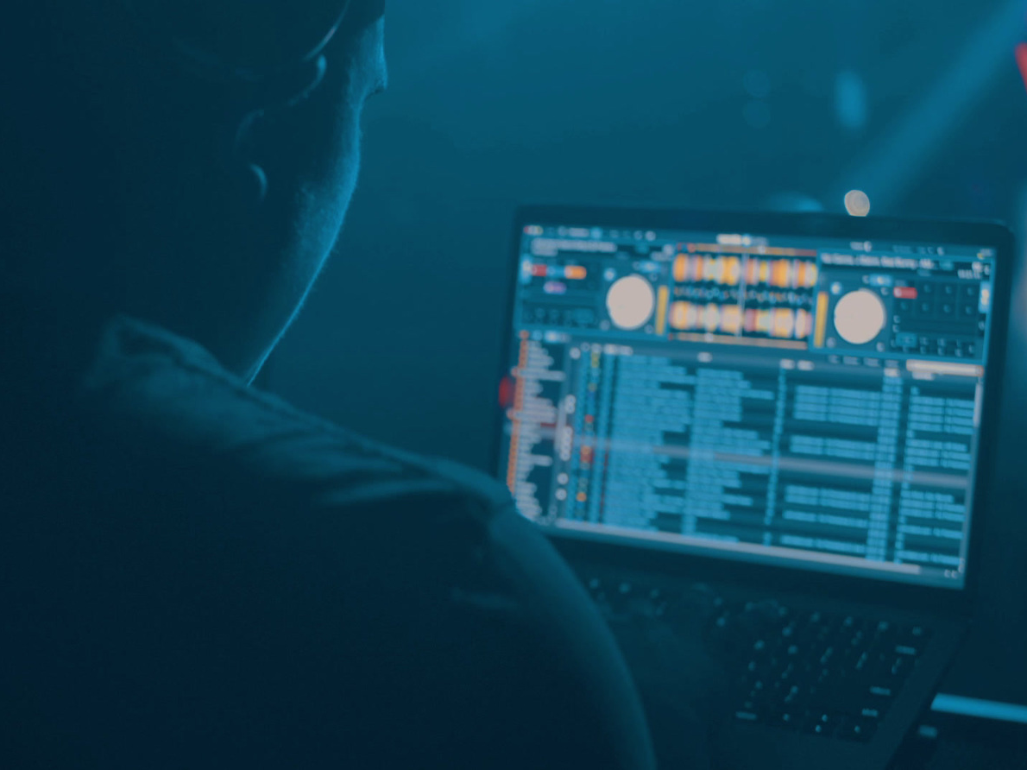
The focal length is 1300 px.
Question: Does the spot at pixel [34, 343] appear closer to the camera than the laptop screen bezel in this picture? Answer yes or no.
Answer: Yes

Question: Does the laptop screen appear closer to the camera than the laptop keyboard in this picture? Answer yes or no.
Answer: No

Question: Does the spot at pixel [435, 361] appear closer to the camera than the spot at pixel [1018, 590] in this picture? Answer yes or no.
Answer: No

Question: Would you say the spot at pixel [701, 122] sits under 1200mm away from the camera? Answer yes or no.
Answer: Yes

